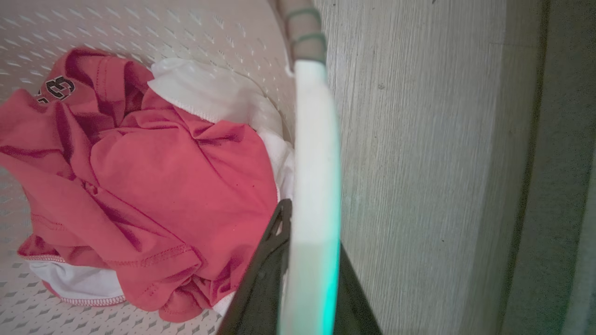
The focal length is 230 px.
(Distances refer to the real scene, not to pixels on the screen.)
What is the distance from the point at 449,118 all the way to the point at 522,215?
0.331ft

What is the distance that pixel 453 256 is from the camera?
19.7 cm

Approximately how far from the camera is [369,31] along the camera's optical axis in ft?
0.679

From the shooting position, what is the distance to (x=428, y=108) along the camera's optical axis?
200 mm

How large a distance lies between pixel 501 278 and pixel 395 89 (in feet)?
0.615

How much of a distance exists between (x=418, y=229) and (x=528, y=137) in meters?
0.118

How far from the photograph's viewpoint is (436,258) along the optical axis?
0.199 metres

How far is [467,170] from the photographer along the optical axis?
19.6 cm

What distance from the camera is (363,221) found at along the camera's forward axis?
20.8cm

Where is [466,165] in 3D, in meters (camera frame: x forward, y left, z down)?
(0.196, -0.147, 0.000)

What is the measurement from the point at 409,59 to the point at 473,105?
67 millimetres

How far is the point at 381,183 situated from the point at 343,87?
95mm

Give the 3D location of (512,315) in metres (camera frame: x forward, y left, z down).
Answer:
(0.185, -0.184, 0.128)

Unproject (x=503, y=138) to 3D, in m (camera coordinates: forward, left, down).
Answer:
(0.190, -0.175, -0.022)

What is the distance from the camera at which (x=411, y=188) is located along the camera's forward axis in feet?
0.665

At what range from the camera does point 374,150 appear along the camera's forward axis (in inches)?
8.16

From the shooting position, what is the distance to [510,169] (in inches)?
7.43

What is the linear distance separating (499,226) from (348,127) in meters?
0.154
